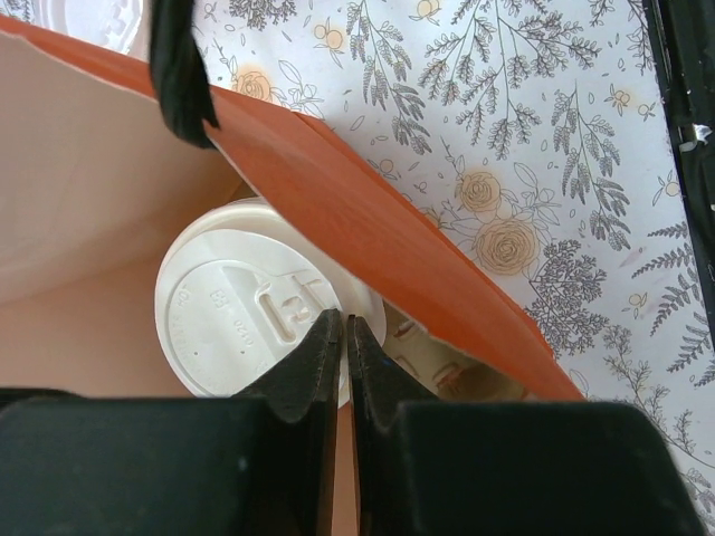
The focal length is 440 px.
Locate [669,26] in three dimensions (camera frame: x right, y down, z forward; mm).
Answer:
(185, -141, 249)

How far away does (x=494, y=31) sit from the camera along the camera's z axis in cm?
26.7

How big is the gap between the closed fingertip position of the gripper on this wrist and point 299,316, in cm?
1.7

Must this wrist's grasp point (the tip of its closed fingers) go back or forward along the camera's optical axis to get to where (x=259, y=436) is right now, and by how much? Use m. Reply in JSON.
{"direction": "back", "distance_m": 0.118}

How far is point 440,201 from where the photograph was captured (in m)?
0.298

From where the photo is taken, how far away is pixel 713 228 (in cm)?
27.1

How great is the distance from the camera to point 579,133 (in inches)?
10.65

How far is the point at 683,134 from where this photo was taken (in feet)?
0.855

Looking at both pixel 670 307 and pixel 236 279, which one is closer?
pixel 236 279

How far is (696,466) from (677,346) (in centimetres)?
9.2

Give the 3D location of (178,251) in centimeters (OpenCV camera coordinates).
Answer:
(-6.1, -0.7, 15.6)

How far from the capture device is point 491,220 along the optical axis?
0.966ft

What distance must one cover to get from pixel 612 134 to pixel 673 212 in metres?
0.062

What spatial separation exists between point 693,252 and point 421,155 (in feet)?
0.599

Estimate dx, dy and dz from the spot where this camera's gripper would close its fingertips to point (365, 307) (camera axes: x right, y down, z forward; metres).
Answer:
(0.007, -0.006, 0.001)

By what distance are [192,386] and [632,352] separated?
0.932 ft

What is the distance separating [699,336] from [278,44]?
0.341m

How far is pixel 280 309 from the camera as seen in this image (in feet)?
0.512

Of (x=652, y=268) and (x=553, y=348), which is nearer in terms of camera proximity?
(x=652, y=268)

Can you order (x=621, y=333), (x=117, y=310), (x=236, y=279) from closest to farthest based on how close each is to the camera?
(x=236, y=279)
(x=117, y=310)
(x=621, y=333)

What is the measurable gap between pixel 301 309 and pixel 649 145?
0.246 metres

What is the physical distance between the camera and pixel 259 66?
0.301 m

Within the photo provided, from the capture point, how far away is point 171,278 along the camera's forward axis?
6.31 inches

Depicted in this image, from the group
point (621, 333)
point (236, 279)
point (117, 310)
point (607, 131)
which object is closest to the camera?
point (236, 279)

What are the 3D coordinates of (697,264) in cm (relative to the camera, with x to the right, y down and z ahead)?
(22.2, -0.5, 27.5)

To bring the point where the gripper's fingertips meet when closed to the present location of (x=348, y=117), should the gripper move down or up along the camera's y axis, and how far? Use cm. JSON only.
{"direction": "up", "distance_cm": 12.3}

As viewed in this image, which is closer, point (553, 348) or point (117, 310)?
point (117, 310)
